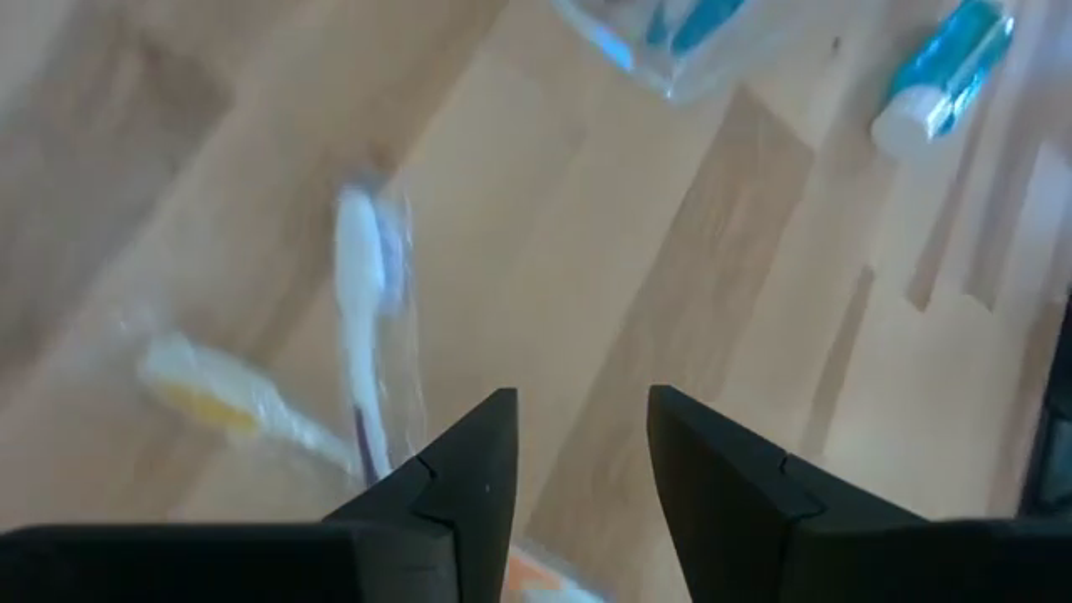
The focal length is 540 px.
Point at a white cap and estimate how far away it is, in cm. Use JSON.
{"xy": [907, 128], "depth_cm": 22.9}
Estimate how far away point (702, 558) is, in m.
0.081
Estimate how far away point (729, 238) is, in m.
0.203
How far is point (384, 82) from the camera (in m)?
0.157
